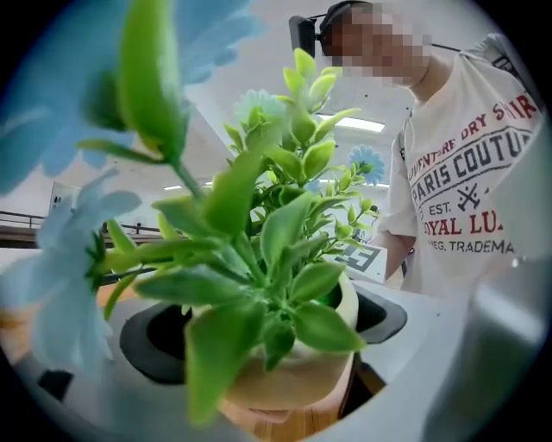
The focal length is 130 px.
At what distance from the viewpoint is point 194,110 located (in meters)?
0.88

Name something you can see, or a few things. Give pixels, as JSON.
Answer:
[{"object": "leaves", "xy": [258, 284]}]

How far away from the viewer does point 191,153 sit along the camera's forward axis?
323.2 cm

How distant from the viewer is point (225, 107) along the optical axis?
53.34 inches

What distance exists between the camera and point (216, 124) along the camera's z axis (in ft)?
3.98

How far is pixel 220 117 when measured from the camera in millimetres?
1280

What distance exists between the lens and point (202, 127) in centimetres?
111.8

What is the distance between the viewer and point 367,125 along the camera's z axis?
1603 mm
